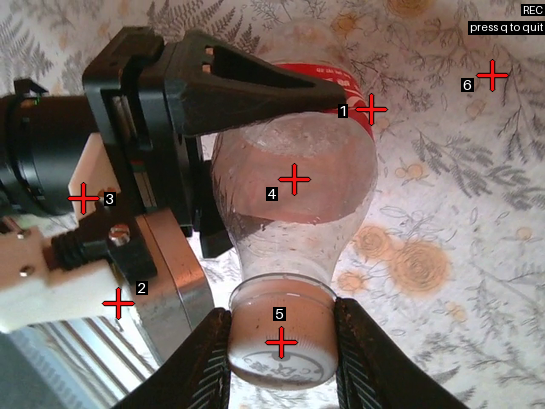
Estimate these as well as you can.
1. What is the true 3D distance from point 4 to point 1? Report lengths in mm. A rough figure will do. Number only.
191
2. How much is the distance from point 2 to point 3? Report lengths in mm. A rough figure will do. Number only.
35
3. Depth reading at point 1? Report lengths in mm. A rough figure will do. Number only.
276
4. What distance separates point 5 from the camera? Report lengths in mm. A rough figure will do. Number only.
76
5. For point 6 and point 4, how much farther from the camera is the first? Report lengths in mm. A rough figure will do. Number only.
131
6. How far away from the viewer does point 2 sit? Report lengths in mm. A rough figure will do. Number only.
95
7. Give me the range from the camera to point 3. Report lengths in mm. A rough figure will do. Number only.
104
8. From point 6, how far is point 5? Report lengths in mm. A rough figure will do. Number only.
268
